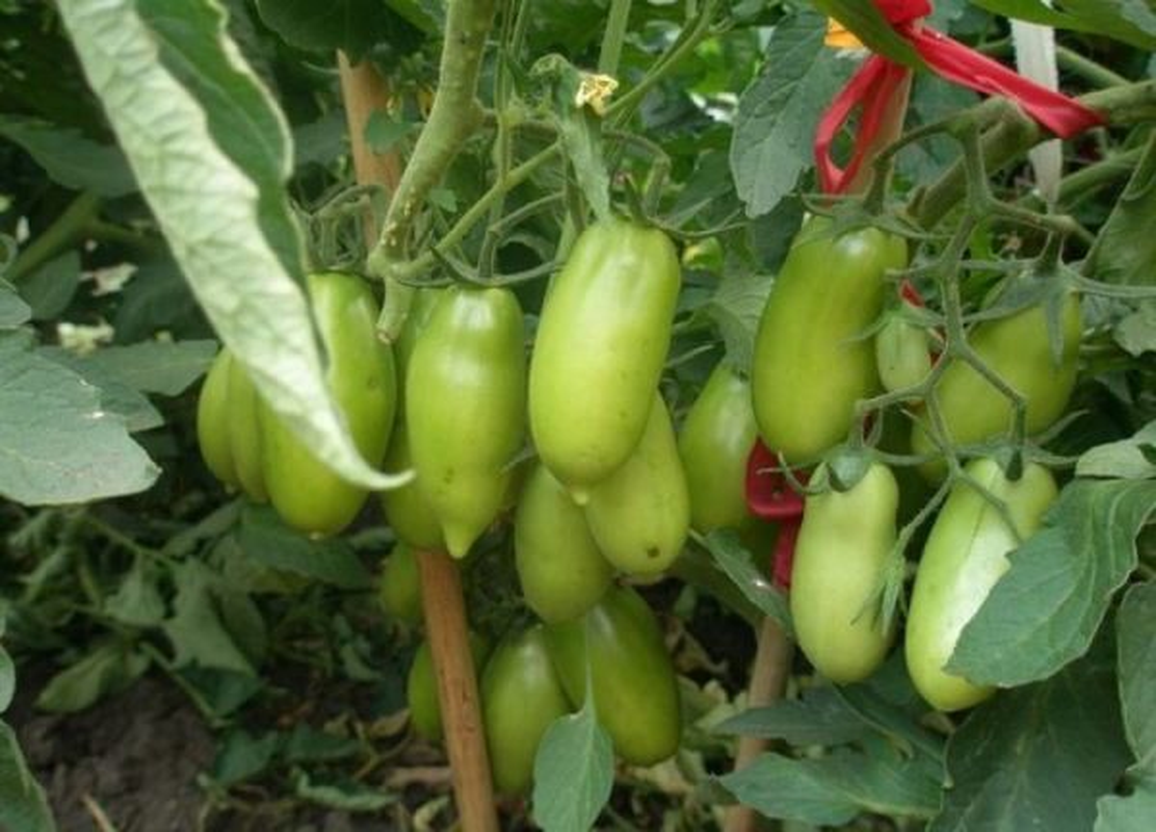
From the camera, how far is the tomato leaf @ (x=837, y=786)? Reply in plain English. The tomato leaf @ (x=837, y=786) lies at roughly 87.5cm from the camera.
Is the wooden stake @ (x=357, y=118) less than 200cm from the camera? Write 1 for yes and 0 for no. 1
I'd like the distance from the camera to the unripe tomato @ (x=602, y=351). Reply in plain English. The unripe tomato @ (x=602, y=351) lies at roughly 76.5cm from the camera.
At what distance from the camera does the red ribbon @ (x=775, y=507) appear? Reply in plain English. The camera's distance to the red ribbon @ (x=775, y=507) comes out to 88.2cm.
